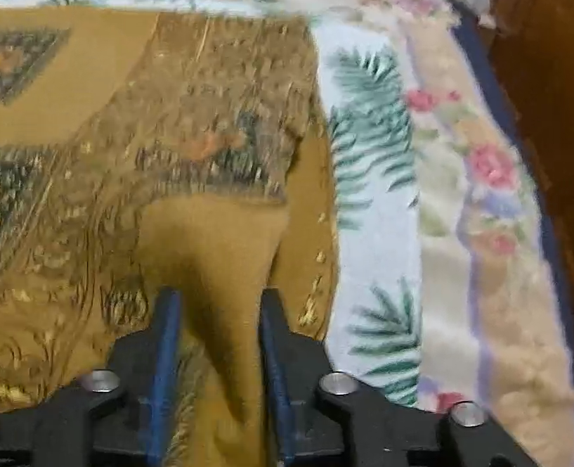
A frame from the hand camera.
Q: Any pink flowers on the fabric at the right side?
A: Yes, the fabric on the right has pink flowers on it.
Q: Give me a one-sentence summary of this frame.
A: A close view of layered patterned fabrics, with a mustard-brown cloth bunched up near a dark two-sided gripper.
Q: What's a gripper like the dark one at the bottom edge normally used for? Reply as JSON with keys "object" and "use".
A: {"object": "gripper", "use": "grasping and holding objects"}
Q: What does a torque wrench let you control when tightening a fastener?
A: The tightening torque
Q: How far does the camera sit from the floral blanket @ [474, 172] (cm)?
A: 67.7
